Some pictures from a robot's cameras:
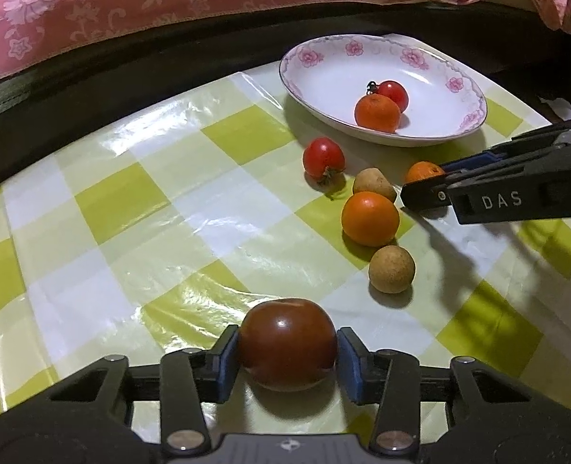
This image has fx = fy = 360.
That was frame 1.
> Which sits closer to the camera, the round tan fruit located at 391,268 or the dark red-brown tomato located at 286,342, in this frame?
the dark red-brown tomato
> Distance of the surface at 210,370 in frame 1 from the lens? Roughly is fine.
10 cm
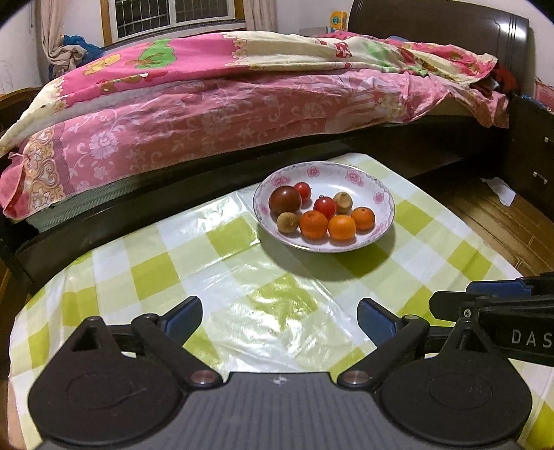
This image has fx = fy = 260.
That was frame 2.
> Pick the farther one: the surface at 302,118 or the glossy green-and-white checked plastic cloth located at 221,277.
the surface at 302,118
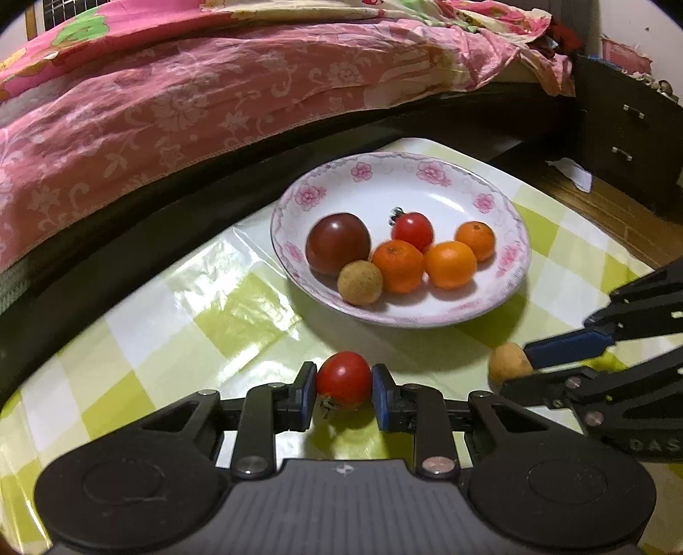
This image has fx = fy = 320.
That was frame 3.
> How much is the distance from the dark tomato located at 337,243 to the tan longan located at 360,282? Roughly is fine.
3 cm
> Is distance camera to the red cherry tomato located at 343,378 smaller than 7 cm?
no
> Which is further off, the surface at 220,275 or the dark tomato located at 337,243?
the surface at 220,275
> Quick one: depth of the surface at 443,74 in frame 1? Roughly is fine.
31 cm
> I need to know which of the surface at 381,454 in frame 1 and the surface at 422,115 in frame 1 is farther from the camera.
the surface at 422,115 in frame 1
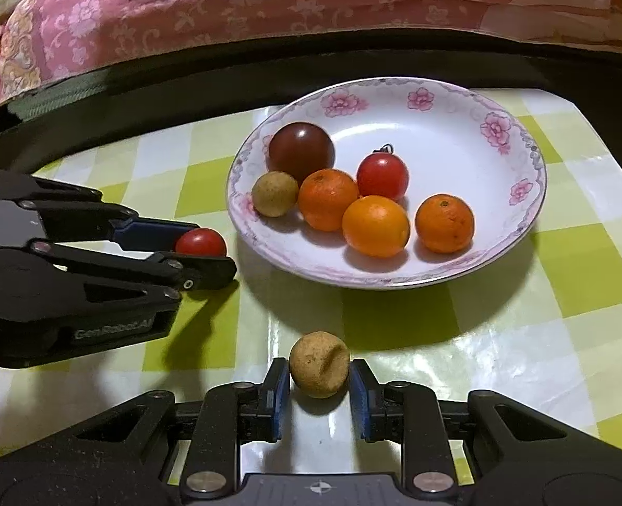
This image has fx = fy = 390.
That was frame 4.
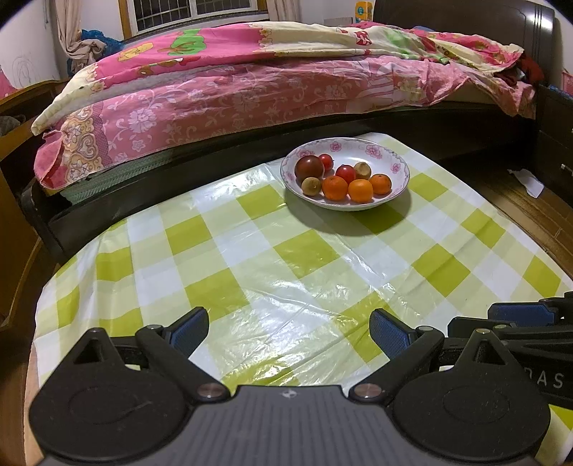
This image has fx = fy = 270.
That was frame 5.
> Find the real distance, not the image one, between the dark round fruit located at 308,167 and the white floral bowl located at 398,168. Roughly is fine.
14 cm
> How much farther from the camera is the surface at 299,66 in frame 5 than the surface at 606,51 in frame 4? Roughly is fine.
14 cm
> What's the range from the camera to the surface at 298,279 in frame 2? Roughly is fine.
28 cm
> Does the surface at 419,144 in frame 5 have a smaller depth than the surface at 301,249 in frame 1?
no
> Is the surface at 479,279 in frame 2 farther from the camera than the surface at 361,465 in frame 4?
yes
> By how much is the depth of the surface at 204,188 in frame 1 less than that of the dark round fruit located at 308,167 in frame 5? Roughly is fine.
12 cm
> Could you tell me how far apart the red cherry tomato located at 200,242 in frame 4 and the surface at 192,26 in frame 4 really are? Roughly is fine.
21 cm
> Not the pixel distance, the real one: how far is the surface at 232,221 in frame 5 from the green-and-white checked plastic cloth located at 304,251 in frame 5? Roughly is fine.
11 cm
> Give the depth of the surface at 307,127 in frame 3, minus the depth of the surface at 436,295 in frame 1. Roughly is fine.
8 cm
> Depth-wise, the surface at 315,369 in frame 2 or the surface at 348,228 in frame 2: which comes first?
the surface at 315,369 in frame 2
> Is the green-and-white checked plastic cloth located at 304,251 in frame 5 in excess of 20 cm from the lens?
yes
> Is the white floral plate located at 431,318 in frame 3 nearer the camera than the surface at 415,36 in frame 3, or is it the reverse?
the white floral plate located at 431,318 in frame 3
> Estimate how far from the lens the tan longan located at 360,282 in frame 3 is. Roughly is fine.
18 cm
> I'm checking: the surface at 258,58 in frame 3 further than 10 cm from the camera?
yes
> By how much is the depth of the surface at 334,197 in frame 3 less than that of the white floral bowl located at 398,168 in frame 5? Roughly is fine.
10 cm
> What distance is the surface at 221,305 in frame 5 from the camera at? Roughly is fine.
26 cm
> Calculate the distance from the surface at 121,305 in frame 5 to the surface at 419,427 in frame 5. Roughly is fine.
31 cm
